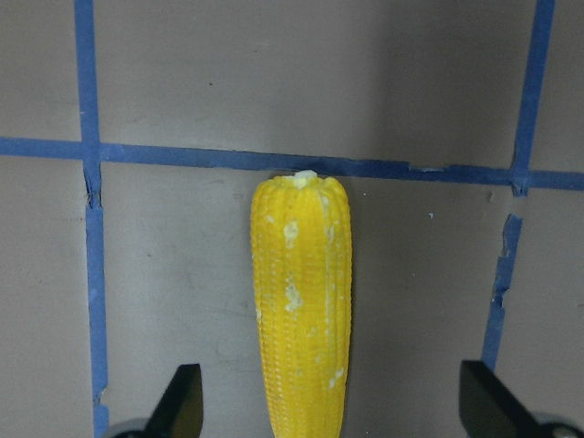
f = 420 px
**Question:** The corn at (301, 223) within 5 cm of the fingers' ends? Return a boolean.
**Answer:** false

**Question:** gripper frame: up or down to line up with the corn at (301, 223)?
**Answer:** up

